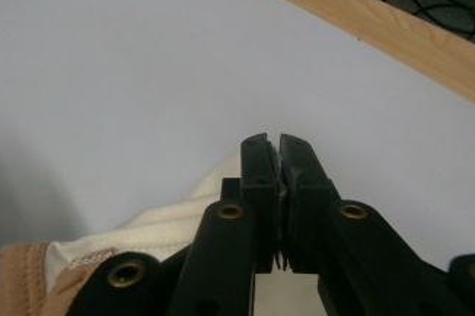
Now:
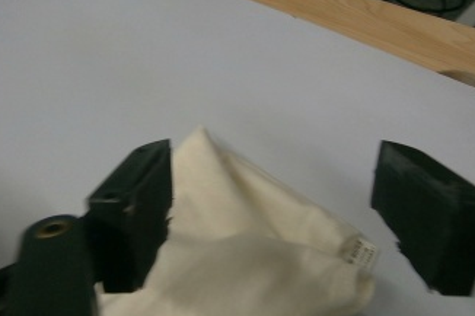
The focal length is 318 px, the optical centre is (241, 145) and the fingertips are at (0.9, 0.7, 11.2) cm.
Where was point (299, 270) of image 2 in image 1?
out of view
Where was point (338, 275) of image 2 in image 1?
out of view
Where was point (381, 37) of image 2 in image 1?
[445, 73]
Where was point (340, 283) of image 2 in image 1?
out of view
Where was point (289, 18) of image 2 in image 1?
[353, 40]
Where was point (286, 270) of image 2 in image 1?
out of view
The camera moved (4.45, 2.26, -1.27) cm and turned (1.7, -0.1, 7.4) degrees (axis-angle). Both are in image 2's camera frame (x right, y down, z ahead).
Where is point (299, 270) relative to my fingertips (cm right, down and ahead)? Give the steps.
Same point in image 1: out of view, so can't triangulate
Depth ≈ 15.4 cm
Right of the camera = (x − centre x) × depth ÷ focal length = (299 − 241) × 15.4 ÷ 318 = 2.8 cm
Down from the camera = (y − centre y) × depth ÷ focal length = (270 − 145) × 15.4 ÷ 318 = 6.1 cm
Offset = (right, down, depth) − fingertips = (2.8, 6.1, 15.4) − (0.9, 0.7, 11.2) = (1.9, 5.4, 4.2) cm
Between the fingers? no
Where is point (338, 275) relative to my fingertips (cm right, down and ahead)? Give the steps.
Same point in image 1: out of view, so can't triangulate
Depth ≈ 15.0 cm
Right of the camera = (x − centre x) × depth ÷ focal length = (338 − 241) × 15.0 ÷ 318 = 4.6 cm
Down from the camera = (y − centre y) × depth ÷ focal length = (275 − 145) × 15.0 ÷ 318 = 6.1 cm
Offset = (right, down, depth) − fingertips = (4.6, 6.1, 15.0) − (0.9, 0.7, 11.2) = (3.7, 5.4, 3.8) cm
Between the fingers? no
